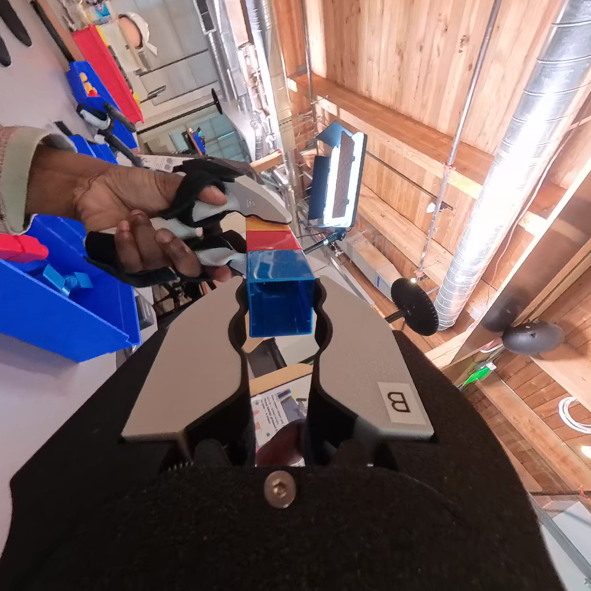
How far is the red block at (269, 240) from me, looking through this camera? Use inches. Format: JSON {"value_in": 6.6}
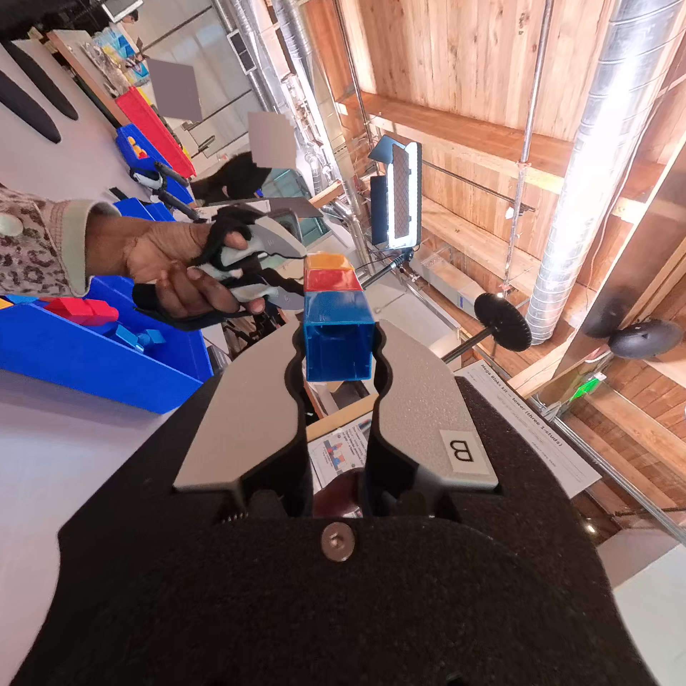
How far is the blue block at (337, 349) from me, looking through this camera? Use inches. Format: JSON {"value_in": 5.4}
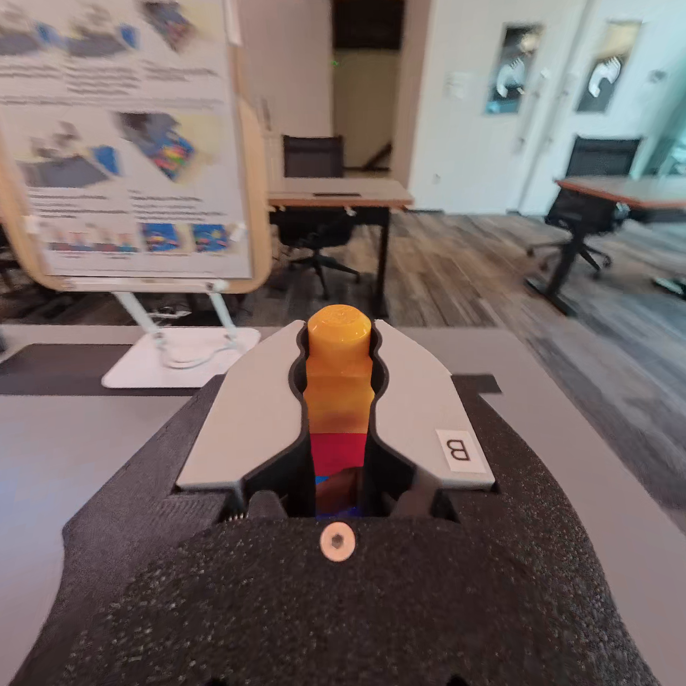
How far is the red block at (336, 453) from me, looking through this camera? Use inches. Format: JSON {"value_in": 5.6}
